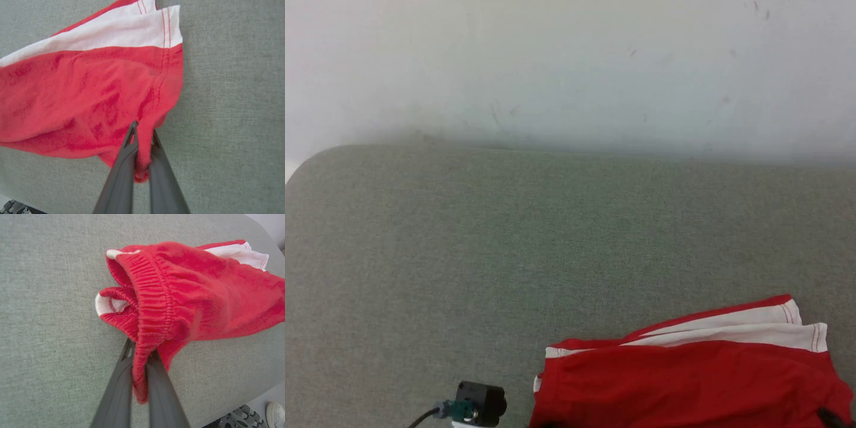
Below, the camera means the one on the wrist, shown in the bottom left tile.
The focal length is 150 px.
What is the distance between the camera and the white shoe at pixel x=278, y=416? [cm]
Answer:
68.6 centimeters.
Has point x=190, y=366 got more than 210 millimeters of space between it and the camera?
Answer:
No.
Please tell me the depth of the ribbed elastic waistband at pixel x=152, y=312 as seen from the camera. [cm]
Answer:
8.5 centimeters.
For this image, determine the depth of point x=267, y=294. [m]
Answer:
0.212 meters.
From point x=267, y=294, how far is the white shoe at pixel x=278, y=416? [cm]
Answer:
84.8 centimeters.
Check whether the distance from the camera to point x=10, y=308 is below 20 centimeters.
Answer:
Yes.
